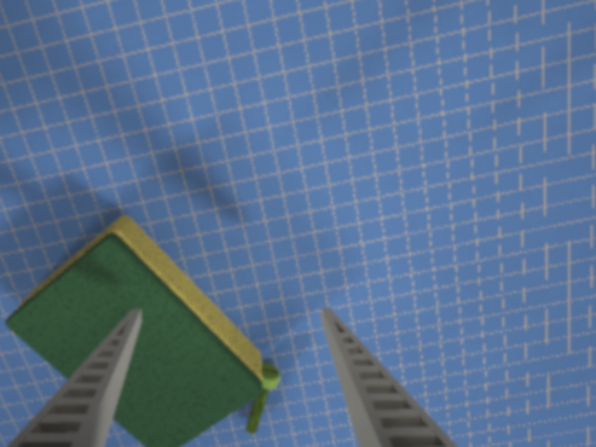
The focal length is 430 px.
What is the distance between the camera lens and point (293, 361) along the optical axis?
21.2cm

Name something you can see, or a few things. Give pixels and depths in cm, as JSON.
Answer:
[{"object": "bolt", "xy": [257, 406], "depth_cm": 20.9}, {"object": "sponge", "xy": [174, 342], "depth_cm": 17.0}]

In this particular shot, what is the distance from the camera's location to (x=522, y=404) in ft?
0.78

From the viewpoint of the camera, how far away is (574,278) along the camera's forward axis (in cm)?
21.2

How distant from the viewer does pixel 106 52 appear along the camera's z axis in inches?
5.89

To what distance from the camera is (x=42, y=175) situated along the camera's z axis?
0.16 metres

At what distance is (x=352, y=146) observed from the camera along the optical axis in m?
0.18

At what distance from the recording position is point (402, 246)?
196 mm
